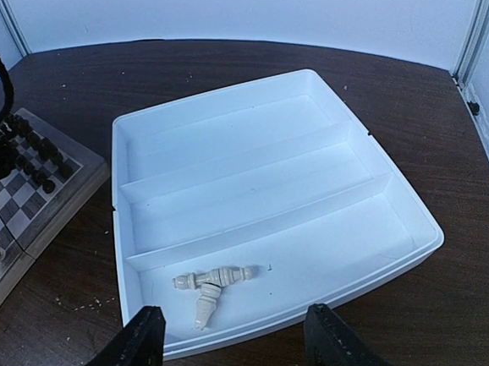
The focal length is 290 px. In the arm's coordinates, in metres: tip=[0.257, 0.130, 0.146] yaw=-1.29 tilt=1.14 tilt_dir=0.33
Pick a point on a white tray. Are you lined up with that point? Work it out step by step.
White tray: pixel (260, 174)
Going straight down, the gripper lands at: (253, 350)
Gap right in the picture ~ 0.016 m
Gap up in the picture ~ 0.177 m
Picture right, in the arm's axes = (cos(yaw), sin(yaw)) = (cos(-1.29), sin(-1.29)) = (0.277, -0.961)
Picture up, in the arm's axes = (-sin(yaw), cos(yaw)) = (0.961, 0.277)
Move = gap right * picture right + gap up * picture up = 0.016 * (0.277, -0.961) + 0.177 * (0.961, 0.277) = (0.175, 0.034) m
New position = tip + move = (0.257, 0.130) + (0.175, 0.034) = (0.432, 0.164) m
Distance to move = sqrt(0.175**2 + 0.034**2) = 0.178 m
Lined up (within 0.02 m)? 0.178 >= 0.02, so no
